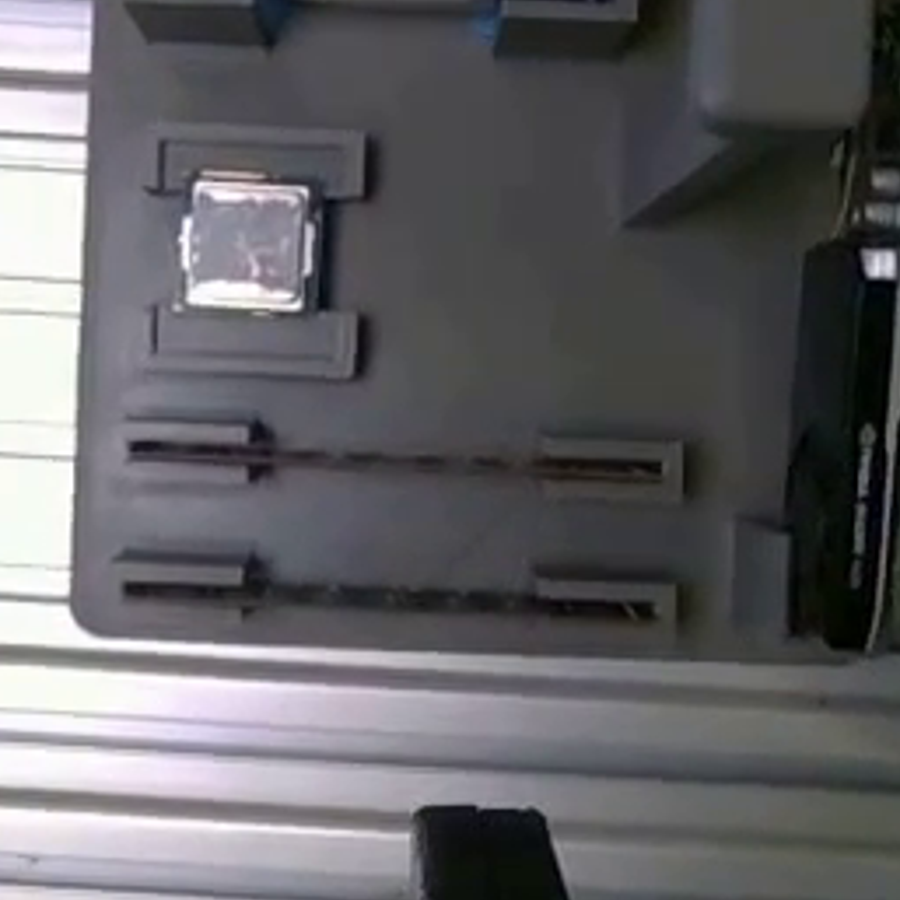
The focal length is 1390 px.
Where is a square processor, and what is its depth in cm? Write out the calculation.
Pixel: (246, 243)
Edges: (179, 238), (319, 250)
Size in the image = sqrt((319 - 179)^2 + (250 - 238)^2) = 141 px
Real size ≈ 3.6 cm
Distance = focal length * real size / size in the image = 1390 * 3.6 / 141 = 35.5 cm
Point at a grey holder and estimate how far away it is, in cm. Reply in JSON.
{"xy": [453, 274], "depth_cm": 36.9}
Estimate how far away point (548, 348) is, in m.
0.37
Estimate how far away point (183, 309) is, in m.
0.36
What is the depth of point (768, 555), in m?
0.34
